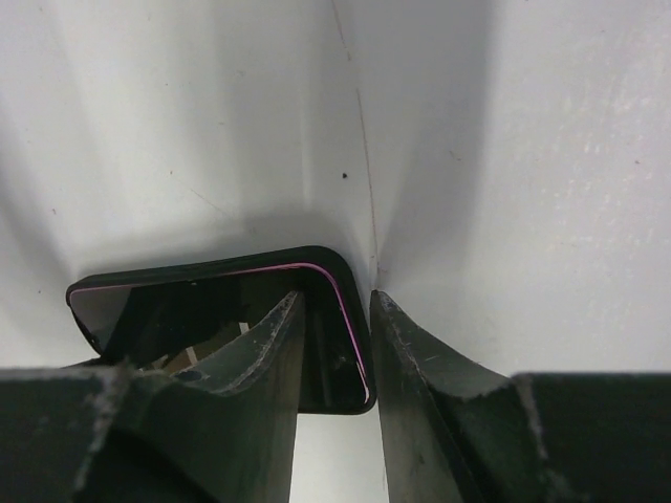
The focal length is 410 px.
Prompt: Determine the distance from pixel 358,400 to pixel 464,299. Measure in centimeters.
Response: 6.4cm.

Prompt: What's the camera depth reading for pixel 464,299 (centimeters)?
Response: 14.6cm.

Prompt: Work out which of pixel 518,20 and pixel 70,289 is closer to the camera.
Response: Pixel 518,20.

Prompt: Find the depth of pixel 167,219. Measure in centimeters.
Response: 17.4cm.

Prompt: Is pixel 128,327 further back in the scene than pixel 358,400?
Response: Yep.

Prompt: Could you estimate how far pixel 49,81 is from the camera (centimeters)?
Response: 16.2cm.

